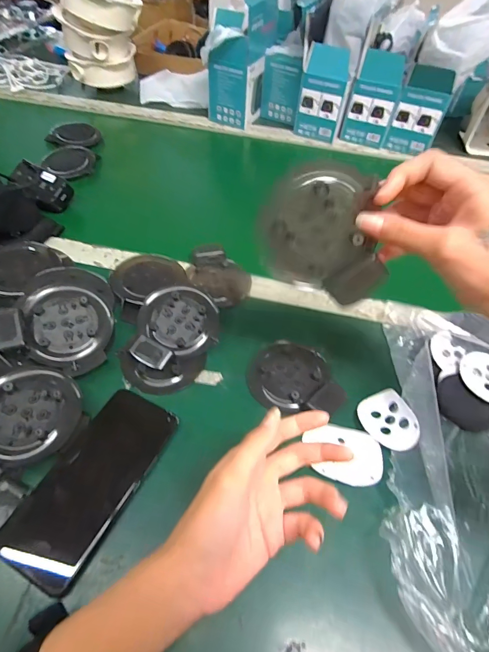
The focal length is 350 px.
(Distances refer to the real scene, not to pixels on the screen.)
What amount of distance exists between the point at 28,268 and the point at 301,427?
37.1cm

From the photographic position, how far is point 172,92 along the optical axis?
759 millimetres

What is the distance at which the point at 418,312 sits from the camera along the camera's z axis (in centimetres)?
41.1

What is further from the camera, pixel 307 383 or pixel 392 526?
pixel 307 383

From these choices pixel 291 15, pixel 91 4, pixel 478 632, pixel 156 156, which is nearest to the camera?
pixel 478 632

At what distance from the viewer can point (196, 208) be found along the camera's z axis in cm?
93.9

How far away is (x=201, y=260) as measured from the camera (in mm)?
480

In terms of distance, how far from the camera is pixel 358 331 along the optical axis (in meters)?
0.424

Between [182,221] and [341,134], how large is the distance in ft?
1.481

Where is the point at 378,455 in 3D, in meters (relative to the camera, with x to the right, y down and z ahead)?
(0.126, 0.121, 0.329)

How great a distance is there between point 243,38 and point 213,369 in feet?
2.006

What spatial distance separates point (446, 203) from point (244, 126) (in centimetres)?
60.9

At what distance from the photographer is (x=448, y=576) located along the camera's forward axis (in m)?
0.268

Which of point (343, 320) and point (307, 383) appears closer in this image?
point (307, 383)

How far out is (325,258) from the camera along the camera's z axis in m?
0.264

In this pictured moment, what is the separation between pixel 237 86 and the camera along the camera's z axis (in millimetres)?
678

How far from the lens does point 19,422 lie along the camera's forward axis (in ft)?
1.011

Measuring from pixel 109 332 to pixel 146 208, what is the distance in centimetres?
66.0

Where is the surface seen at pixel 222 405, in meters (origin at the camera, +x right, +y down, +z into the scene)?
(-0.022, 0.082, 0.361)

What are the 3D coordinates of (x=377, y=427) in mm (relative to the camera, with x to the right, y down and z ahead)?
(130, 100, 345)

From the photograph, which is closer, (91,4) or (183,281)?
(183,281)

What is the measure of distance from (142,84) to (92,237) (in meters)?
0.380

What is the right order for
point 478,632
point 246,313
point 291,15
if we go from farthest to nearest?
point 291,15, point 246,313, point 478,632
